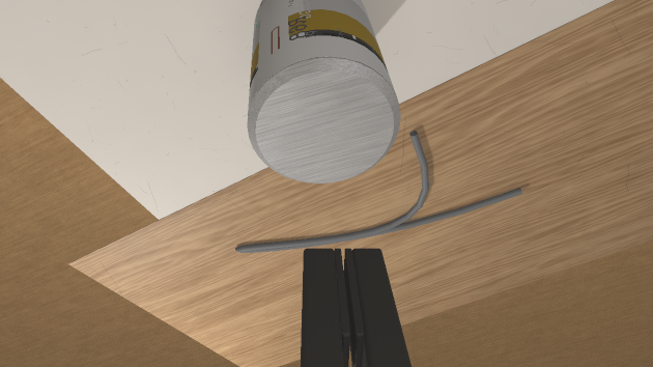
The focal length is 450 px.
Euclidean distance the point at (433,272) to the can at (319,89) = 34.9 centimetres
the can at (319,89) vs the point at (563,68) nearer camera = The can at (319,89)
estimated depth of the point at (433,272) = 49.7 centimetres
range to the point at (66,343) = 217.8 centimetres
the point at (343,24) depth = 22.3 centimetres
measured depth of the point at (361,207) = 41.6 centimetres
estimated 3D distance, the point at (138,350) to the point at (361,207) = 226.0 centimetres
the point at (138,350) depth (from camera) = 228.2 centimetres
